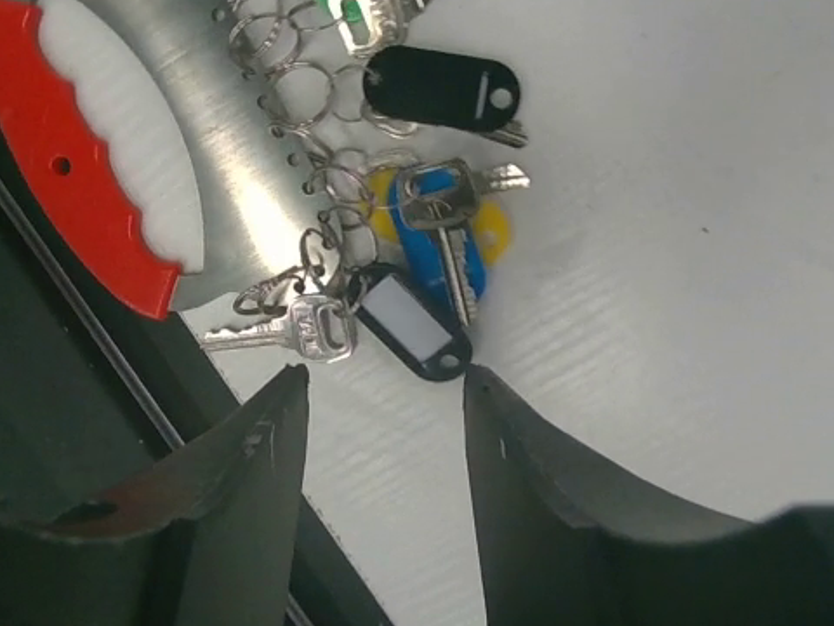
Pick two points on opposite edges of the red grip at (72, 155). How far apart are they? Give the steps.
Physical size ≈ 3.0 cm
Edge pixels: (26, 181), (101, 140)
Size in the image = √((101 - 26)² + (181 - 140)²) = 85 px
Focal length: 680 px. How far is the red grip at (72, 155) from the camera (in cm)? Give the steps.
Distance from the camera = focal length × physical size / size in the image = 680 × 3.0 / 85 = 24.0 cm
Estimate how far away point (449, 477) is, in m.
0.230
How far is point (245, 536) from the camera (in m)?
0.065
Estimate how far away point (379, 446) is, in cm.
23.1
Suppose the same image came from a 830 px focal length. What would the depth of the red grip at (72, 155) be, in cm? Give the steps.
Distance from the camera = focal length × physical size / size in the image = 830 × 3.0 / 85 = 29.3 cm
